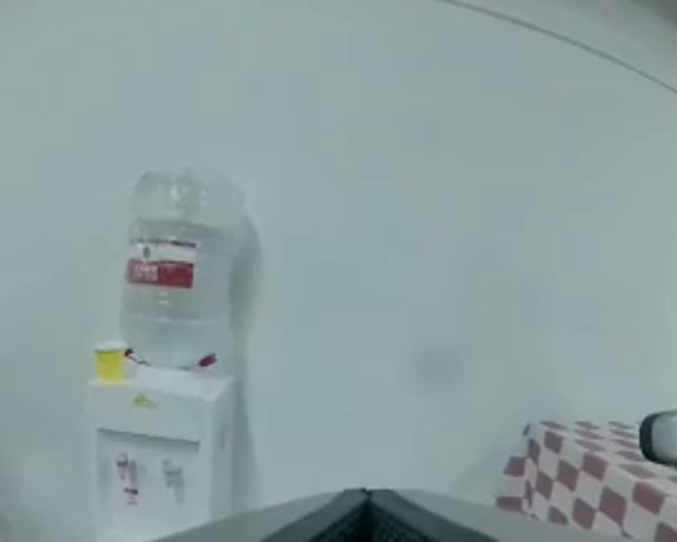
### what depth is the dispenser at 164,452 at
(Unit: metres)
I'd say 0.749 m.

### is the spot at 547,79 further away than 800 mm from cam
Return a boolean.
True

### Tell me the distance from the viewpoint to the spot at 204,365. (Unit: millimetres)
That's 865 mm.

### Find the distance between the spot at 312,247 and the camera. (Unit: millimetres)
It's roughly 1074 mm from the lens.

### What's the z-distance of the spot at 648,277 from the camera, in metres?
Looks like 1.169 m.

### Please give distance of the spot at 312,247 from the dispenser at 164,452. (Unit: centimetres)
65.2 cm

